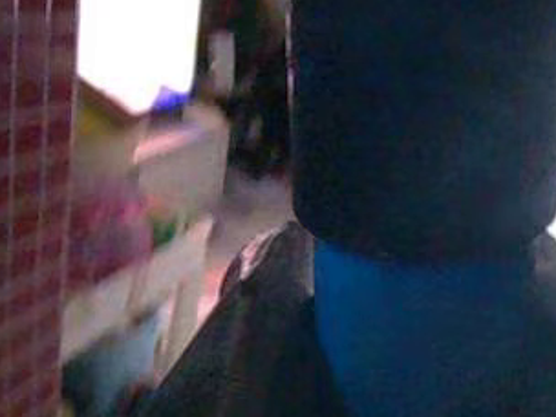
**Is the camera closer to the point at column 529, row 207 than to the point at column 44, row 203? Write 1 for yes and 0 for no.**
1

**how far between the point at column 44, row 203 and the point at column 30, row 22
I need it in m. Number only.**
0.205

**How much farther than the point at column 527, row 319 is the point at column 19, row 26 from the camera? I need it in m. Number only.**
0.698

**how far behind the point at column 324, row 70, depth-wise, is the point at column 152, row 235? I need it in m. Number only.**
1.192

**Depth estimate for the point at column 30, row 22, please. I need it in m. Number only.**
0.778

